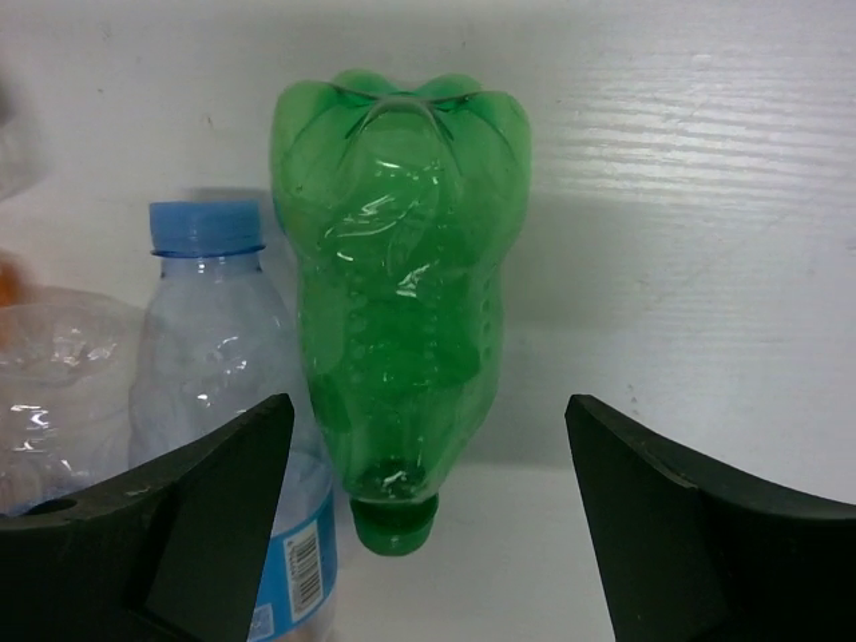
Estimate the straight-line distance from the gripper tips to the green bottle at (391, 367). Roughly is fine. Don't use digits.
two centimetres
